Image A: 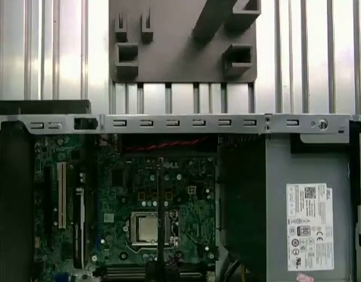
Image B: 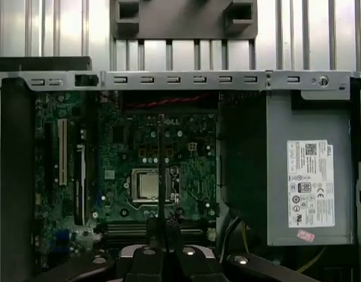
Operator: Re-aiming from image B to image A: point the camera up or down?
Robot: Up.
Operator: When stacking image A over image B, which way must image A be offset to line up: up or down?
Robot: Up.
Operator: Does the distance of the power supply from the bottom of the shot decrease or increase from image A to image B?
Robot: Increase.
